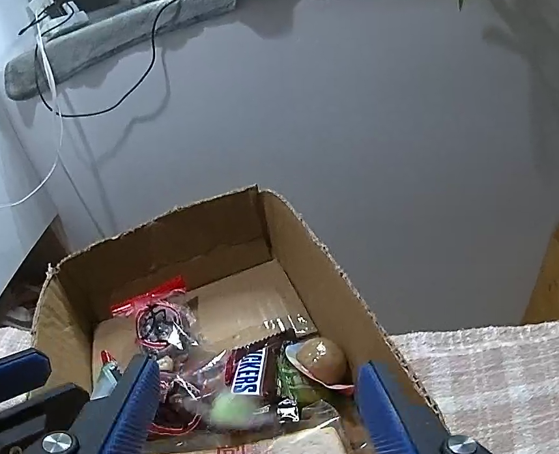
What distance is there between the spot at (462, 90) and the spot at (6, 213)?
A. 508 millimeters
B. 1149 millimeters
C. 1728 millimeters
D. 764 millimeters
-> D
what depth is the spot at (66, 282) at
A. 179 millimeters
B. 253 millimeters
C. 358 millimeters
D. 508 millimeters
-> B
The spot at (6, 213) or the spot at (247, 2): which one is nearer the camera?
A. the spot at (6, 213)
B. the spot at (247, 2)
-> B
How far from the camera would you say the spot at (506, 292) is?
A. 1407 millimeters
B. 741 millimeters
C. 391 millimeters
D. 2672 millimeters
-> B
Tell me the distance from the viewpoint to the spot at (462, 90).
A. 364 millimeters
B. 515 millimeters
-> B
